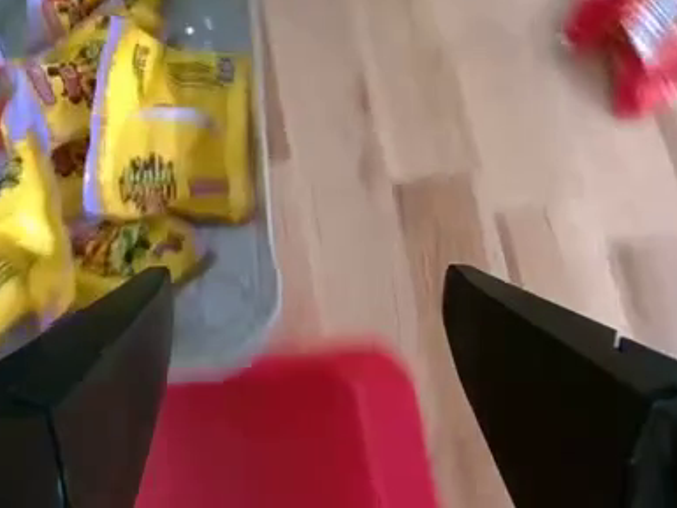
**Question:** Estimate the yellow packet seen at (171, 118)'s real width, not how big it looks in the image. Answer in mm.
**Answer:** 69 millimetres

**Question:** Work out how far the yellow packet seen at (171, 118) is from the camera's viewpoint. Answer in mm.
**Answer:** 242 millimetres

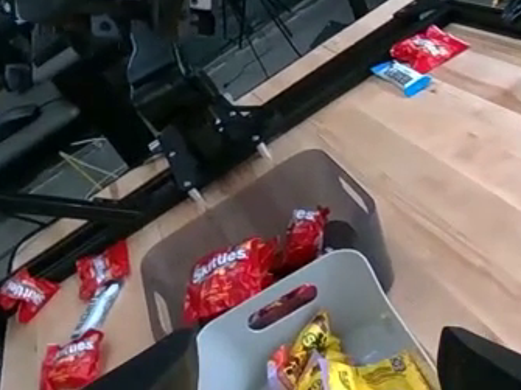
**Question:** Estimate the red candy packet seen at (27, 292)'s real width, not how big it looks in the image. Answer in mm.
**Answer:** 58 millimetres

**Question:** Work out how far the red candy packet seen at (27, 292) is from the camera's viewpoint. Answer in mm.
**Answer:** 641 millimetres

